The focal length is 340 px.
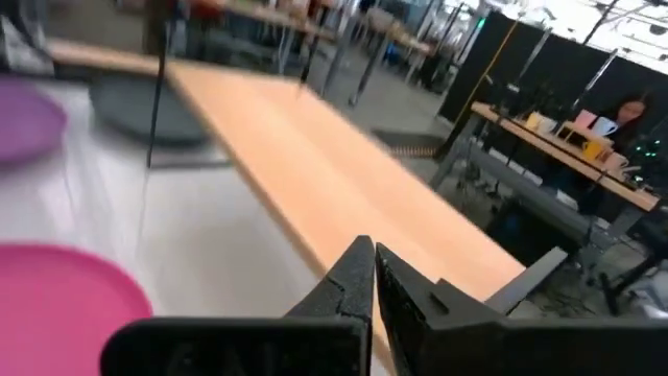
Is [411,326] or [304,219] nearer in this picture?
[411,326]

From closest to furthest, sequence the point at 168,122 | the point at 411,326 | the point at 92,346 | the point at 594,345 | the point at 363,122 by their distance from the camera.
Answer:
the point at 594,345 → the point at 411,326 → the point at 92,346 → the point at 168,122 → the point at 363,122

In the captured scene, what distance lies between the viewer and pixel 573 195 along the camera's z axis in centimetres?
194.9

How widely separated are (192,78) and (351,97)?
381.8cm

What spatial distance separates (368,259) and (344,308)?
2.5 centimetres

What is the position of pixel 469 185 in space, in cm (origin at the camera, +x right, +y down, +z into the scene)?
(112.4, -3.6, 283.6)

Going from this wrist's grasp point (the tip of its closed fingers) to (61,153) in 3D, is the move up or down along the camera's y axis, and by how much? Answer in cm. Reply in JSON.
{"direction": "up", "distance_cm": 6.1}

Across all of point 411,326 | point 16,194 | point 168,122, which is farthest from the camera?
point 168,122

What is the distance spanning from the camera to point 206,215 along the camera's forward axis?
408 millimetres

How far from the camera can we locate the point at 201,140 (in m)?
0.525

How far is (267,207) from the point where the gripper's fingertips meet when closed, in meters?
0.136

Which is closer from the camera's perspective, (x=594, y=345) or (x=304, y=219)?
(x=594, y=345)

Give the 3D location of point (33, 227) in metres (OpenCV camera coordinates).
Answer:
(-0.277, 0.034, 0.307)

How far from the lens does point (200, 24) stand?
2.573 m

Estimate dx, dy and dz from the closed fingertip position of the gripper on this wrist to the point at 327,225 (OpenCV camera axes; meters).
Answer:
(-0.016, 0.006, 0.125)

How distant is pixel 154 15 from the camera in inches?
99.53

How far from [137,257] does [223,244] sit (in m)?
0.087

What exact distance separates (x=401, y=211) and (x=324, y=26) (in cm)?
371.5

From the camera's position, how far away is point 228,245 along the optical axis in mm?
385

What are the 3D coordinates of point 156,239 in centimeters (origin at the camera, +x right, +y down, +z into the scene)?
(-18.8, 5.2, 35.1)

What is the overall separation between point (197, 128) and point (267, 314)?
0.341 m

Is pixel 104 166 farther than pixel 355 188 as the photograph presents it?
Yes

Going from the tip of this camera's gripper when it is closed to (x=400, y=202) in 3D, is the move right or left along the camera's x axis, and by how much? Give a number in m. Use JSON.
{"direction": "right", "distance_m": 0.048}

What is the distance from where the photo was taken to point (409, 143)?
12.050 ft

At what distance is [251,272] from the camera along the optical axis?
36.9cm

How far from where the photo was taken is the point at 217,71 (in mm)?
393

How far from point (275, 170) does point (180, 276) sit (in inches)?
6.24
